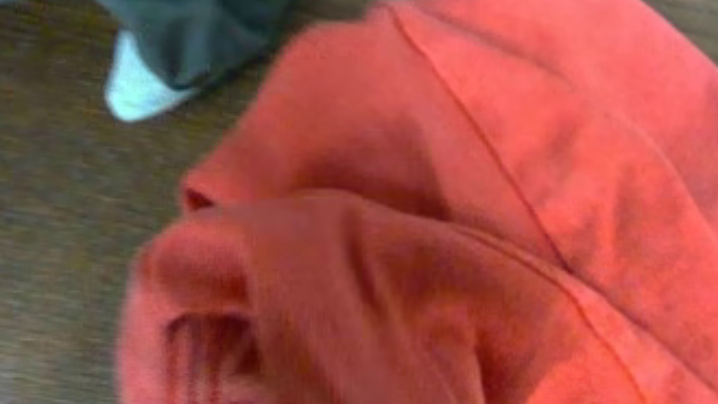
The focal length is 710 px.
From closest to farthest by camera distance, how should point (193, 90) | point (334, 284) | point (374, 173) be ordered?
1. point (334, 284)
2. point (374, 173)
3. point (193, 90)

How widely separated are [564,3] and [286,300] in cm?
9.7

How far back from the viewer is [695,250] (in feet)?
0.455

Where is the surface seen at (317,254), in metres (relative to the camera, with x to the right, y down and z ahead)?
(-0.007, 0.009, 0.122)

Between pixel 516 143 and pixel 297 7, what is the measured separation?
0.077m

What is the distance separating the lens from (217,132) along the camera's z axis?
0.604 ft

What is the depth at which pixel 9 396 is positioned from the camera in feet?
0.567

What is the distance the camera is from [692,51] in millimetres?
168

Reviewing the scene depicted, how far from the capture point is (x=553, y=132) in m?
0.144

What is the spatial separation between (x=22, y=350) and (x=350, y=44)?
4.23 inches

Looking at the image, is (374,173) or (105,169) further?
(105,169)

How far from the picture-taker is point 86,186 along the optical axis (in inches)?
7.19

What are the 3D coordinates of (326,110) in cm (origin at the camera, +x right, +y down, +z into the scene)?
(-0.6, -1.8, 14.1)

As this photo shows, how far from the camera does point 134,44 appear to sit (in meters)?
0.154

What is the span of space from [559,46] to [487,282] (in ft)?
0.197

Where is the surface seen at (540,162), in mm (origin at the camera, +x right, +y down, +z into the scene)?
(37, -8, 143)

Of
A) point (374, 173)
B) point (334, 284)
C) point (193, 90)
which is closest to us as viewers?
point (334, 284)

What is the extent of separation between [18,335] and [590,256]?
0.440 ft

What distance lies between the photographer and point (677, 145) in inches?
6.29

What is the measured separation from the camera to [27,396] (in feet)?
0.566

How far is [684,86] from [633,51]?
15mm

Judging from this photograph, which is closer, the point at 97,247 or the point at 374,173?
the point at 374,173

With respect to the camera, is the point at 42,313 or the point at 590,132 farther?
the point at 42,313
